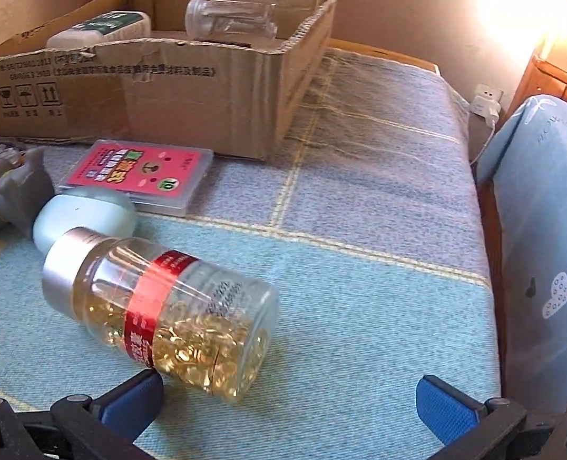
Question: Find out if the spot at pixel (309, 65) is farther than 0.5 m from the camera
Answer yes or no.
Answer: No

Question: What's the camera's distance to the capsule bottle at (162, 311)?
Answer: 0.123 m from the camera.

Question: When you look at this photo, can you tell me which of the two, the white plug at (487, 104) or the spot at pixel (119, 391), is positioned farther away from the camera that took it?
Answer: That's the white plug at (487, 104).

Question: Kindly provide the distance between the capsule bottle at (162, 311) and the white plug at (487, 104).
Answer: Close to 1.203 m.

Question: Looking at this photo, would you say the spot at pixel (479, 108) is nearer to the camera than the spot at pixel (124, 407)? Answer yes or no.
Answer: No

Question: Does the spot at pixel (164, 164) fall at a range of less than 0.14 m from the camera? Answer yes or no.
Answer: No

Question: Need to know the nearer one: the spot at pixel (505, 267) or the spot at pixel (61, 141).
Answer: the spot at pixel (61, 141)

